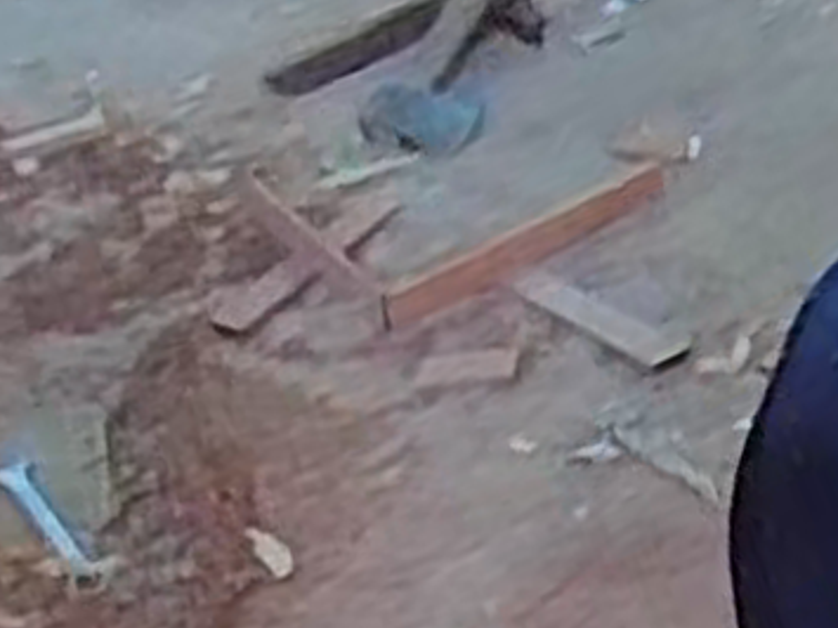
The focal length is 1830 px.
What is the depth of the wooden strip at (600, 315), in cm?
146.3
